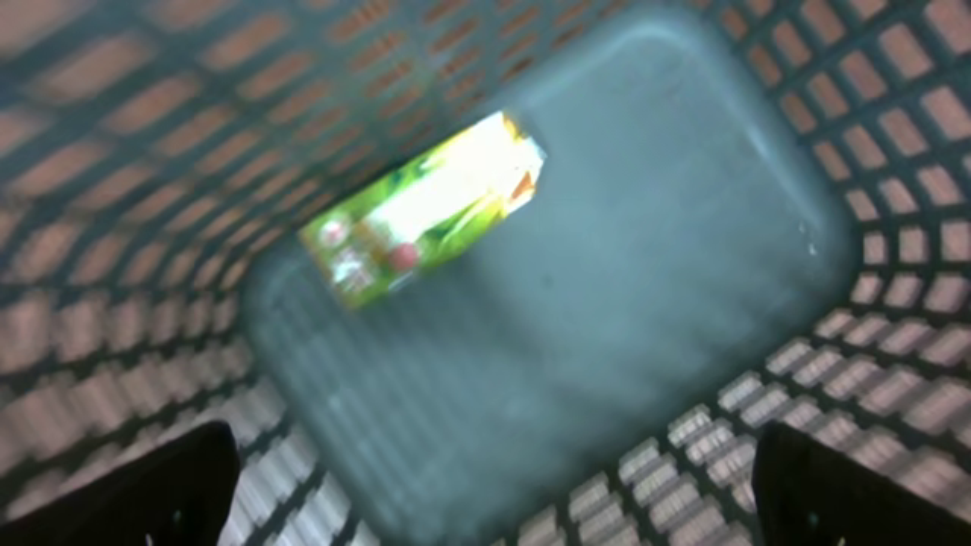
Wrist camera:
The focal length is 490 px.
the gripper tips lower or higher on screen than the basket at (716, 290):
lower
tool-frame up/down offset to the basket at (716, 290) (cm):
down by 7.5
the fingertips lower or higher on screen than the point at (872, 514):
higher
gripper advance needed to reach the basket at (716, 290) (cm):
20.7
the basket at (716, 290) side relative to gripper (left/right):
right
